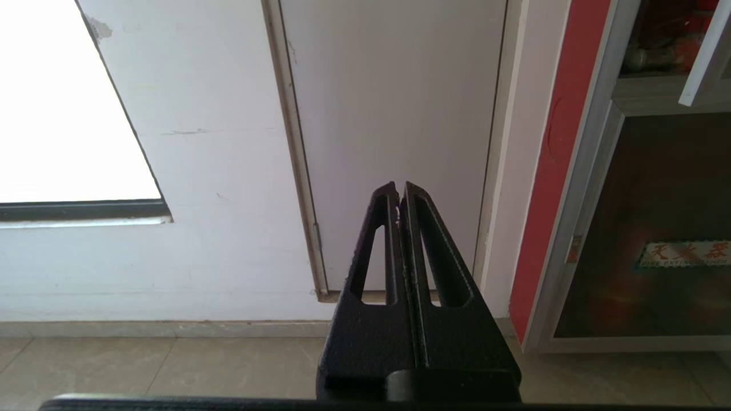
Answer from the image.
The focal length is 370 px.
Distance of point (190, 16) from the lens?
83.1 centimeters.
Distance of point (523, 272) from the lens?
111.8 centimeters.
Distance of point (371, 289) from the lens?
129.3 centimeters.
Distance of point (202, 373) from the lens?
135.4 centimeters.
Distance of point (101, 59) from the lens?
89.6 centimeters.
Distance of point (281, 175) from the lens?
105.6 centimeters.
